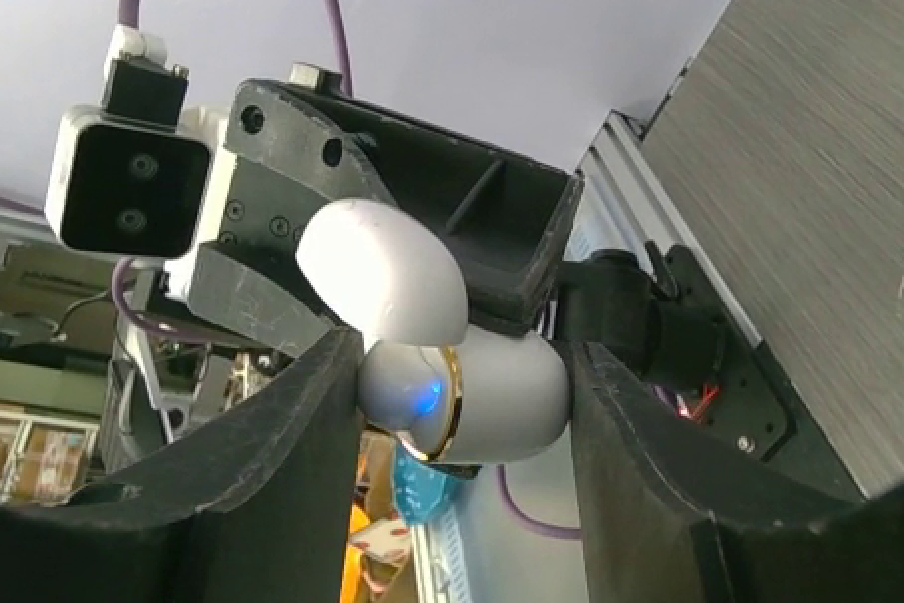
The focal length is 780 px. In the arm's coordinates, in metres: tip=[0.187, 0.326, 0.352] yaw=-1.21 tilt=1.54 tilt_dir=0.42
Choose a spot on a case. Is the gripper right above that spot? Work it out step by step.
Case: at (508, 395)
Spot straight below the gripper: (466, 353)
Gap right in the picture ≈ 0.015 m
Gap up in the picture ≈ -0.014 m
Picture right, in the arm's axes = (cos(yaw), sin(yaw)) = (cos(-1.21), sin(-1.21)) = (0.353, -0.936)
Picture up, in the arm's axes = (-sin(yaw), cos(yaw)) = (0.936, 0.353)
Move = gap right × picture right + gap up × picture up = 0.015 × (0.353, -0.936) + (-0.014) × (0.936, 0.353) = (-0.008, -0.019) m
Goal = tip + move = (0.187, 0.326) + (-0.008, -0.019) = (0.179, 0.307) m
Length of the move = √((-0.008)² + (-0.019)²) = 0.021 m
Lined up (within 0.02 m)? 0.021 ≥ 0.02, so no
